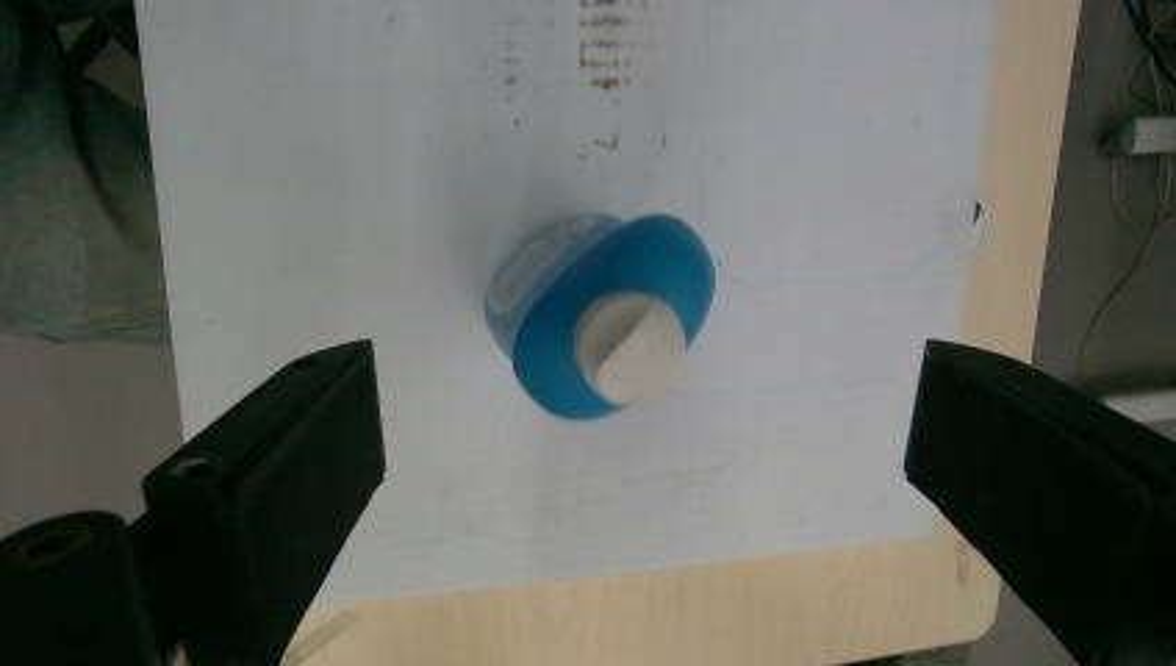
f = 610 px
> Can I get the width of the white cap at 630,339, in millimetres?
roughly 32 mm
